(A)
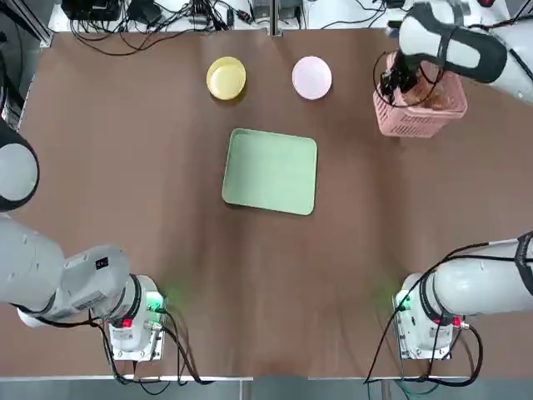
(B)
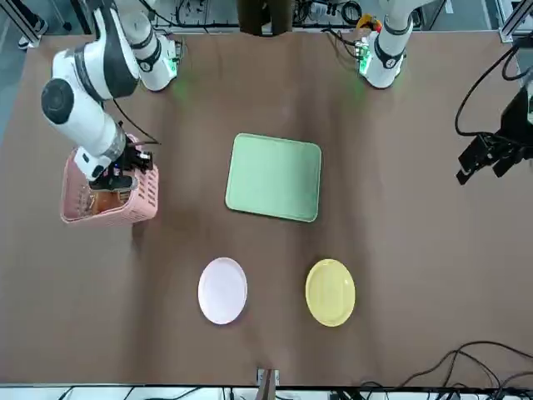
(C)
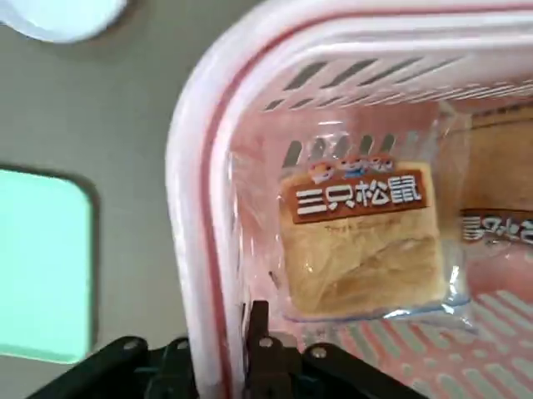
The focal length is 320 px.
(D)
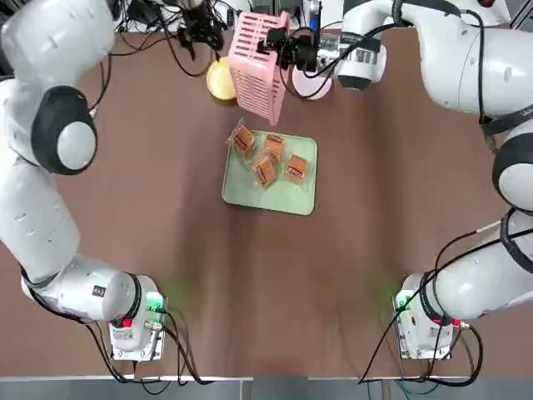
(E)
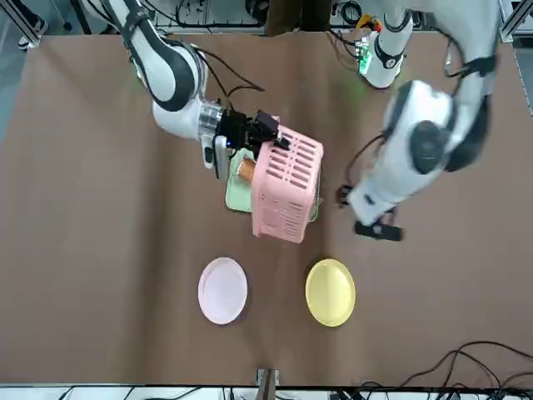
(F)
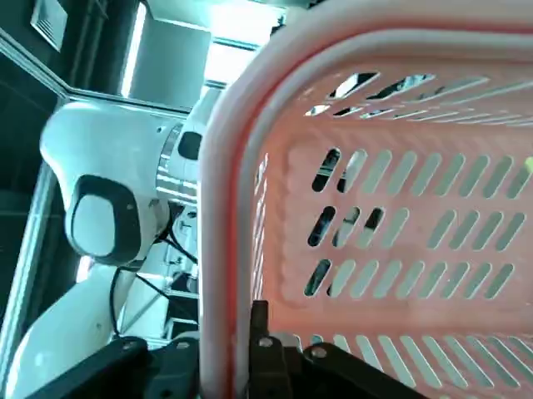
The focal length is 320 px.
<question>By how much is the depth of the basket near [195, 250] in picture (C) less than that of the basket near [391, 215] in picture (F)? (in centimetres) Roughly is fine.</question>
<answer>16 centimetres</answer>
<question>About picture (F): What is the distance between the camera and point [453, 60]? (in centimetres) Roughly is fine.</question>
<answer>8 centimetres</answer>
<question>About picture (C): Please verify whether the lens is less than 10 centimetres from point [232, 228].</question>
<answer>yes</answer>
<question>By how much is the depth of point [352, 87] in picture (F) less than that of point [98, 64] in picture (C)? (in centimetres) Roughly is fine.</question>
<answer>22 centimetres</answer>
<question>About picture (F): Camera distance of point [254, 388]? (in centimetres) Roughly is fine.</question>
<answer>8 centimetres</answer>
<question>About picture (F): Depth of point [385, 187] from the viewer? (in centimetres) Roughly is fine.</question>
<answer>23 centimetres</answer>
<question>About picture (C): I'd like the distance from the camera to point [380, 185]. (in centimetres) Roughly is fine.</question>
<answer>22 centimetres</answer>
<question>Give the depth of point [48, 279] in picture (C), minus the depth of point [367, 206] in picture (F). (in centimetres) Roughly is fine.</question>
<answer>20 centimetres</answer>
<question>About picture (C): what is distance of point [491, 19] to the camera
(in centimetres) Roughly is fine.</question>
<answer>7 centimetres</answer>
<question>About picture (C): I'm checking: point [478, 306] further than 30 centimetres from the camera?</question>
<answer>no</answer>
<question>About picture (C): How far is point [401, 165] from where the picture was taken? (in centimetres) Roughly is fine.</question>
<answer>22 centimetres</answer>
